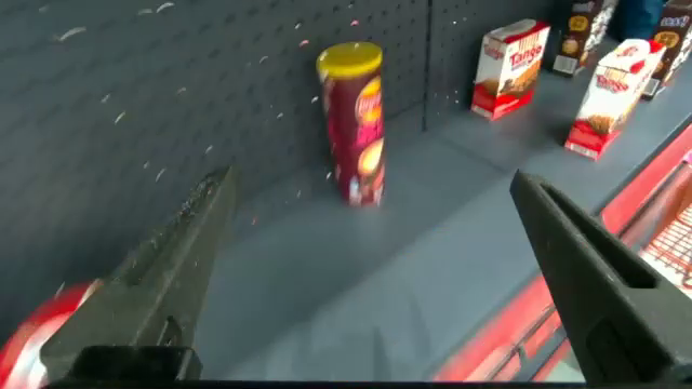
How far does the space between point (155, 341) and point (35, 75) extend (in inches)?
11.89

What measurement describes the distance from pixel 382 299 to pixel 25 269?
358mm

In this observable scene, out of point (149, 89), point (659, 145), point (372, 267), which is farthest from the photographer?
point (659, 145)

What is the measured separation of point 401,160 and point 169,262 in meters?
0.491

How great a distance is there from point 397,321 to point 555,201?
29.6cm

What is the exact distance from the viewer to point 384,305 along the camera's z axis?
1.266 feet

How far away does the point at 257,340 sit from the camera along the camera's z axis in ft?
1.199

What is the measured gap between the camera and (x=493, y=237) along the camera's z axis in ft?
1.458

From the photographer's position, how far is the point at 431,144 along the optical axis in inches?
22.64

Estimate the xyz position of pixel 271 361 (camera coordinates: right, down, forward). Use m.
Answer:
(-0.072, 0.158, 0.351)

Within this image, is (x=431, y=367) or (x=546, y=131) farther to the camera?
(x=546, y=131)

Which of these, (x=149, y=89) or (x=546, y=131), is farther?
(x=546, y=131)

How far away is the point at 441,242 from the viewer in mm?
441

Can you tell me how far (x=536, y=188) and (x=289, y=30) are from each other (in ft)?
1.084

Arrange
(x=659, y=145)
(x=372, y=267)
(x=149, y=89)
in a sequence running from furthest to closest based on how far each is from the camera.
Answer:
(x=659, y=145) → (x=372, y=267) → (x=149, y=89)

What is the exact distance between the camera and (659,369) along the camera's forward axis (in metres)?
0.063

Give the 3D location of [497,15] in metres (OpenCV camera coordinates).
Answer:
(0.253, -0.307, 0.576)

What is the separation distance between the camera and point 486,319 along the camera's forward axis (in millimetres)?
370

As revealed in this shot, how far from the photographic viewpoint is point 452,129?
0.601 metres

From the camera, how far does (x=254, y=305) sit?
1.289 ft

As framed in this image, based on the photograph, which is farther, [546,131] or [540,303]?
[546,131]

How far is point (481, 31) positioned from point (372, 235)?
0.389m

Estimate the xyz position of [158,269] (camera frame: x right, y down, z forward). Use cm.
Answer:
(-4.1, 1.5, 7.9)
